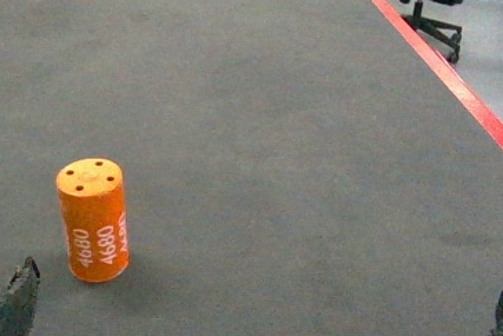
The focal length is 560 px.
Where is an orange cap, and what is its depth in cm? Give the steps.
Pixel: (91, 181)
Endpoints: (87, 159), (102, 281)
Size in the image = √((102 - 87)² + (281 - 159)²) = 123 px
Actual size ≈ 9.0 cm
Depth = focal length · actual size / size in the image = 560 · 9.0 / 123 = 41.0 cm
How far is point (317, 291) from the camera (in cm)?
40.4
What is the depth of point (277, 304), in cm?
39.3
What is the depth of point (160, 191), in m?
0.511
